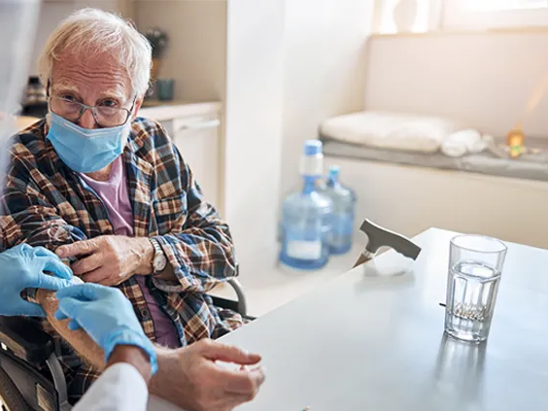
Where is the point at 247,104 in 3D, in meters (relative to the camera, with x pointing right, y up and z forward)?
(-0.12, 0.44, 2.74)

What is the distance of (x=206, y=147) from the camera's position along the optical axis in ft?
8.52

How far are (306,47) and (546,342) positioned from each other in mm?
2377

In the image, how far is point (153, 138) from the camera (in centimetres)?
134

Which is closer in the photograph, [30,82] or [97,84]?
[97,84]

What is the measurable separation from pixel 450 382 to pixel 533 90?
8.78 ft

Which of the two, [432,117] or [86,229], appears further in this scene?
[432,117]

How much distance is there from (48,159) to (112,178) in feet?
0.47

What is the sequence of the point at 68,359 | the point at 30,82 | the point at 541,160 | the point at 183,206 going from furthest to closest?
1. the point at 541,160
2. the point at 30,82
3. the point at 183,206
4. the point at 68,359

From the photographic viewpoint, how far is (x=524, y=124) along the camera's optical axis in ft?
10.8

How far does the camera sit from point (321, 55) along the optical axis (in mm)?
3252

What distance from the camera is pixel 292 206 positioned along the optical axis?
9.95 feet

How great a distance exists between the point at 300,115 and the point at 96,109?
7.09 feet

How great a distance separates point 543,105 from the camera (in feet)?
10.5

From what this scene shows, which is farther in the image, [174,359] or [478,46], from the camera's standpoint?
[478,46]

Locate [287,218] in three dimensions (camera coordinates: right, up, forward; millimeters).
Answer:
(56, -62, 3090)

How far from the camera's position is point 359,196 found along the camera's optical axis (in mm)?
3212

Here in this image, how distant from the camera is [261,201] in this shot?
117 inches

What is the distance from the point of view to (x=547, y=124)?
323cm

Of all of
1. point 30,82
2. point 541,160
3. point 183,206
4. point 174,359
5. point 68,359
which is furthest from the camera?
point 541,160

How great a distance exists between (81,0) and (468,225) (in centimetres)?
197

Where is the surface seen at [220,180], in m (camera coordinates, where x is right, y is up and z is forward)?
(-0.24, 0.11, 2.71)

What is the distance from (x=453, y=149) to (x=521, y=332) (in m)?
2.02
